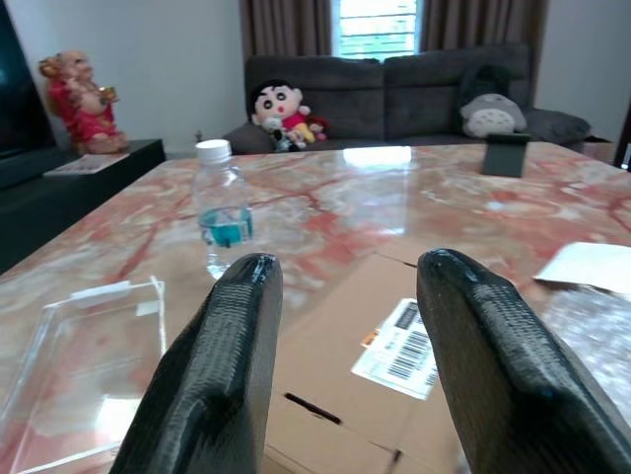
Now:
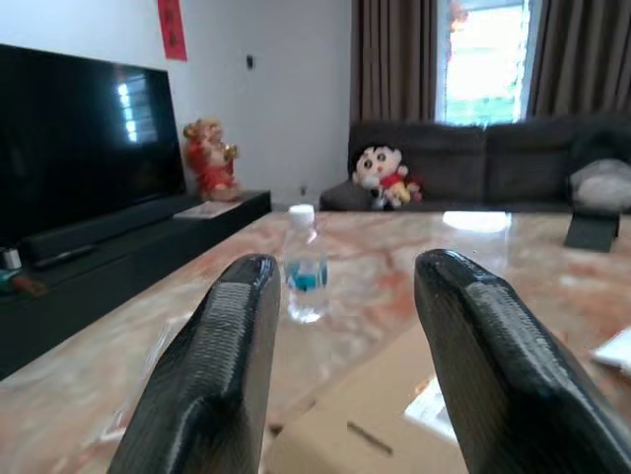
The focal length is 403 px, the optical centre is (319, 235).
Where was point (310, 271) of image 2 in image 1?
[231, 222]
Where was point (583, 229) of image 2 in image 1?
[497, 156]
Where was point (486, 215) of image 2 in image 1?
[399, 149]
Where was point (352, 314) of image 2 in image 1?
[285, 265]
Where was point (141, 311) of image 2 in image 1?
[8, 297]
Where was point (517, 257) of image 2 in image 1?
[440, 188]
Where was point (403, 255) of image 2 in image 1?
[327, 194]
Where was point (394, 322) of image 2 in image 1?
[334, 269]
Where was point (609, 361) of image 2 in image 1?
[557, 283]
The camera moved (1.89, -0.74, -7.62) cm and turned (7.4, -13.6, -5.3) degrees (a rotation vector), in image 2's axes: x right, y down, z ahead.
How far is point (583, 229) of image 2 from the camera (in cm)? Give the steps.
In image 1: (497, 156)
Lens distortion: small
Without the rotation = (497, 156) rotated by (-7.4, 13.6, 5.3) degrees = (629, 225)
Parallax in x = 629 - 583 = 46 px
Pixels from centre = 629 - 319 = 310 px
Depth = (focal length * move right - pixels from centre * move ahead) / parallax = (403 * 1.89 - 310 * (-7.62)) / 46 = (761.67 - (-2362.2)) / 46 = 3123.87 / 46 = 67.9 cm
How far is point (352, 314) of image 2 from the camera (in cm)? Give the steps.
In image 1: (285, 265)
Lens distortion: small
Without the rotation = (285, 265) rotated by (-7.4, 13.6, 5.3) degrees = (376, 320)
Parallax in x = 376 - 352 = 24 px
Pixels from centre = 376 - 319 = 57 px
Depth = (focal length * move right - pixels from centre * move ahead) / parallax = (403 * 1.89 - 57 * (-7.62)) / 24 = (761.67 - (-434.34)) / 24 = 1196.01 / 24 = 49.8 cm
